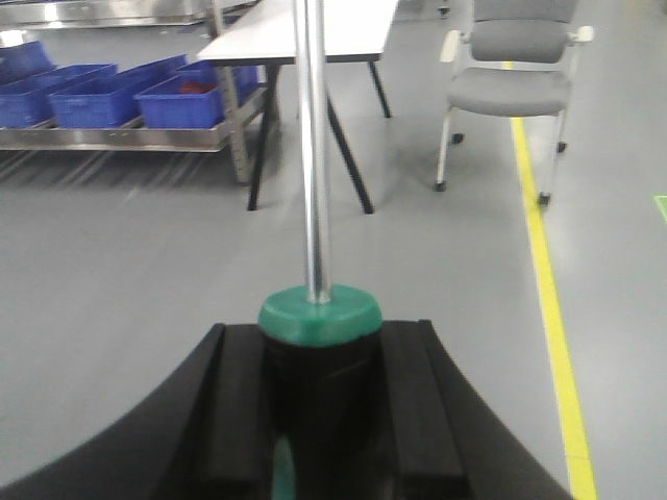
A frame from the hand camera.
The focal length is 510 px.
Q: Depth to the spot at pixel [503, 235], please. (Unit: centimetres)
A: 202 cm
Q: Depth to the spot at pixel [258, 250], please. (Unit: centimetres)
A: 210 cm
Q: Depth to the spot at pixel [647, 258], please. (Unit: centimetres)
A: 184 cm
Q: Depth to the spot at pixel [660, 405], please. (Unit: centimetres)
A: 137 cm
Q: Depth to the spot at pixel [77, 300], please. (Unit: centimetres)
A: 195 cm
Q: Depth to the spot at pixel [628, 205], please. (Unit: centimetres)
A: 211 cm
